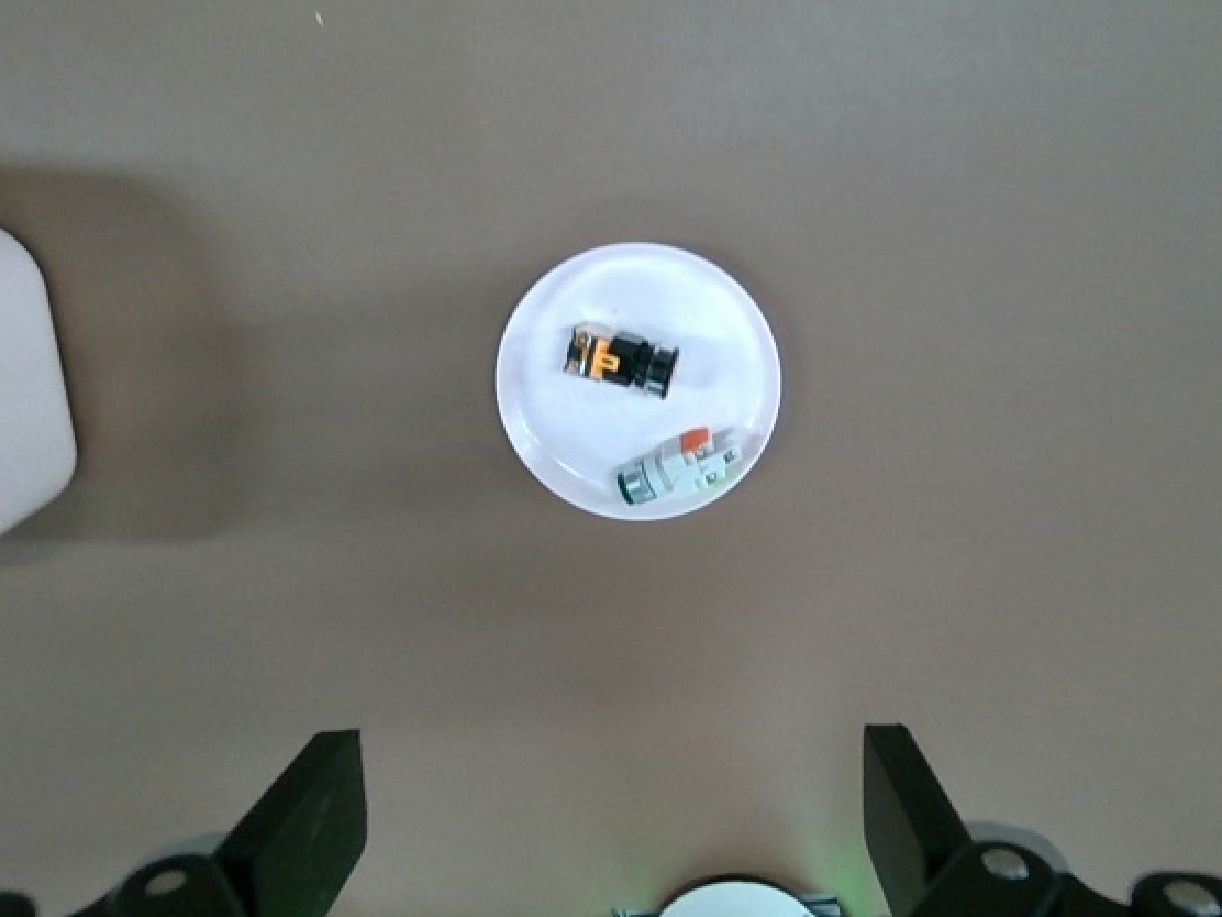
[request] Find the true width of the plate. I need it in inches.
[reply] about 7.3 inches
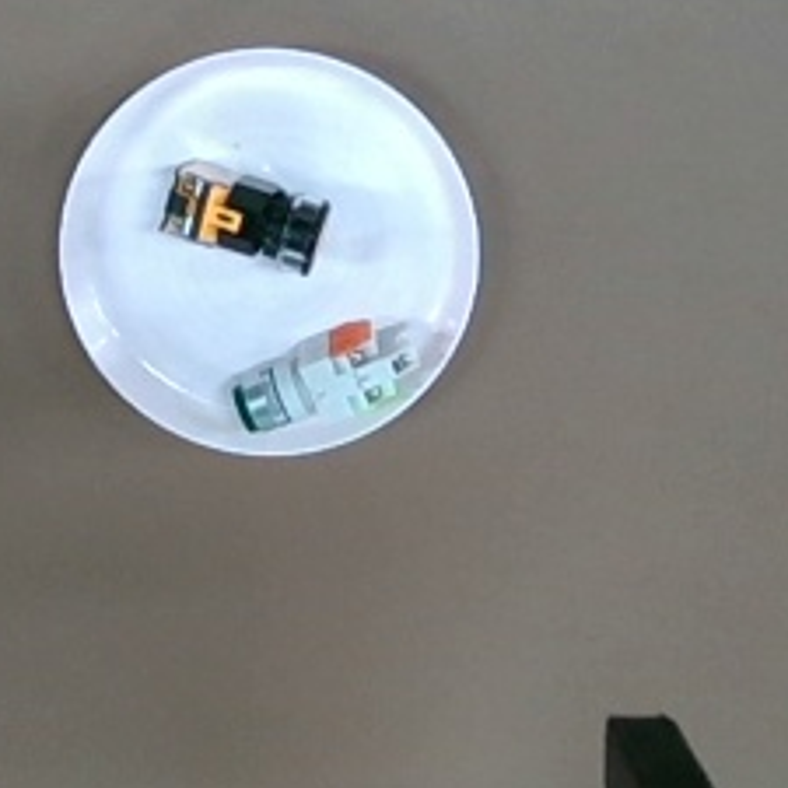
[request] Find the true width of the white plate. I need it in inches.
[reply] about 7.3 inches
